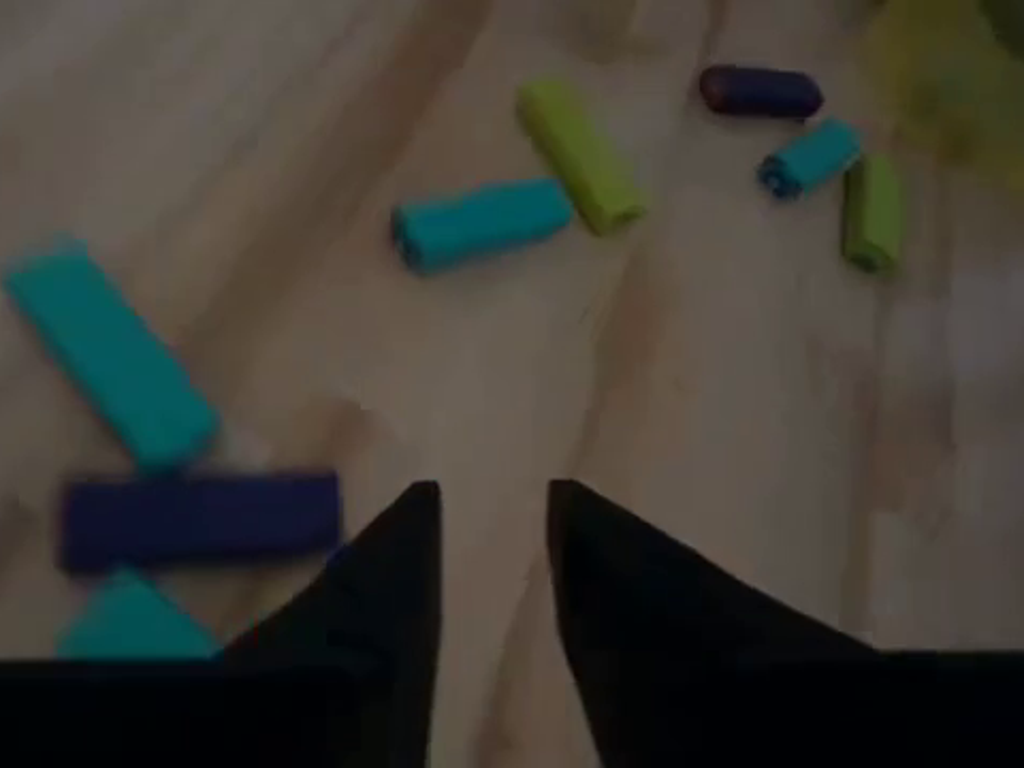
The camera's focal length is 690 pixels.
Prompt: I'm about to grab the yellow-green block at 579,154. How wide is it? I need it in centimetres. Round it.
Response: Maybe 3 centimetres.

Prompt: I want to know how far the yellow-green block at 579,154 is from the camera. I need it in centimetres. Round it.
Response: Looks like 31 centimetres.

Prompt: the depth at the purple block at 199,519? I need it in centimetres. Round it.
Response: Somewhere near 19 centimetres.

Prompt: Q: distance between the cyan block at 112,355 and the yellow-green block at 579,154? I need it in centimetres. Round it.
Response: Straight line: 21 centimetres.

